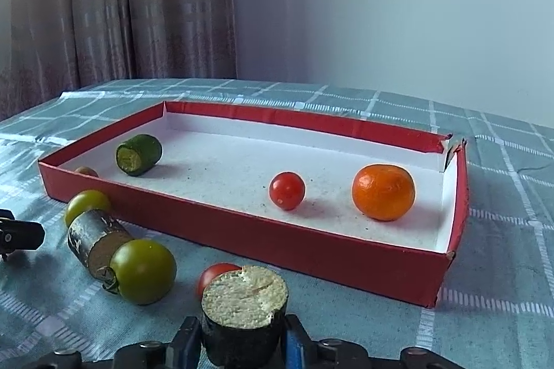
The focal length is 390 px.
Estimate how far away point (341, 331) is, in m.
0.181
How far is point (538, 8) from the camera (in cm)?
64.6
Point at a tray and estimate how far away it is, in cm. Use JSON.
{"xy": [228, 172], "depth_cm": 33.1}
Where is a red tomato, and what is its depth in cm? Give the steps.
Position in the image: (286, 190)
Opposite edges: (274, 177), (300, 203)
Span in the image = sqrt((300 - 274)**2 + (203 - 177)**2) = 37 px
True span ~ 2.6 cm
Distance = focal length * true span / span in the image = 390 * 2.6 / 37 = 27.4 cm
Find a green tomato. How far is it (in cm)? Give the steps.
Position in the image: (142, 267)
Opposite edges: (110, 263), (174, 280)
Span in the image = sqrt((174 - 110)**2 + (280 - 263)**2) = 66 px
True span ~ 3.5 cm
Distance = focal length * true span / span in the image = 390 * 3.5 / 66 = 20.7 cm
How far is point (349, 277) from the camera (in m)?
0.201
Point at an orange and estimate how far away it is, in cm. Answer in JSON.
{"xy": [383, 195], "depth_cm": 24.5}
